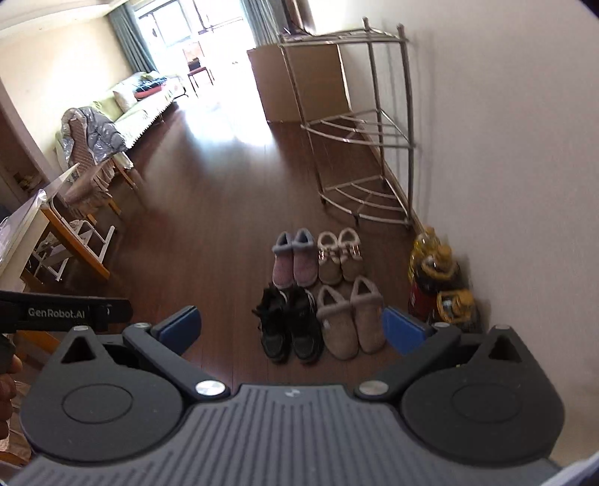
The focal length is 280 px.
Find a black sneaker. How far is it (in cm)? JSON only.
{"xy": [275, 340], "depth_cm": 96.9}
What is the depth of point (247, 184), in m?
1.781
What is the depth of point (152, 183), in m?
2.198
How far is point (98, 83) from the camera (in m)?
2.890
